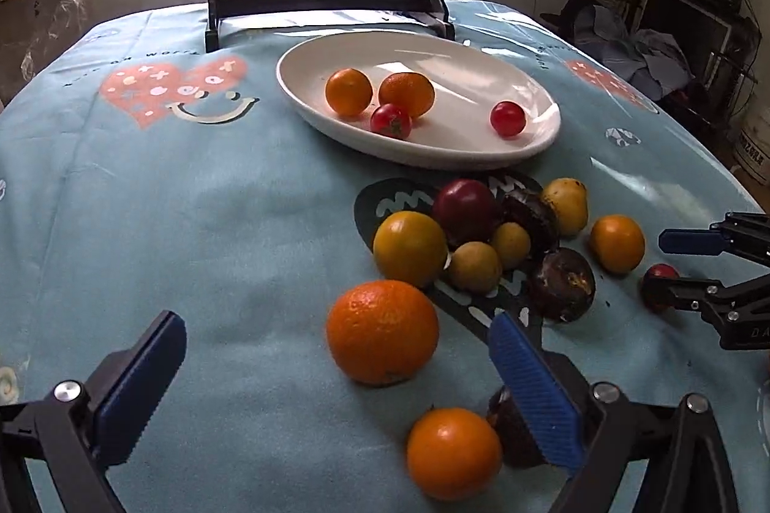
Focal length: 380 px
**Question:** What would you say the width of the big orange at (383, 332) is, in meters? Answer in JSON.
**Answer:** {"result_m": 0.044}

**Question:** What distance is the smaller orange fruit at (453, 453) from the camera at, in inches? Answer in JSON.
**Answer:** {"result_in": 4.0}

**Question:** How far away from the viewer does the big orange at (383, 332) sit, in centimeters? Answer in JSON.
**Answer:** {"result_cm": 13.1}

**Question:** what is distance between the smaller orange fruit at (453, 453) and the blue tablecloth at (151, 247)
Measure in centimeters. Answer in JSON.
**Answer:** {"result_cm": 18.2}

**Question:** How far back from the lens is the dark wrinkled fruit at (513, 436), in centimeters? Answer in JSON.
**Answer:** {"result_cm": 11.6}

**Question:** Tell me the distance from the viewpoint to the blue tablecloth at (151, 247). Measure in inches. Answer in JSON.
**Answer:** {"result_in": 7.7}

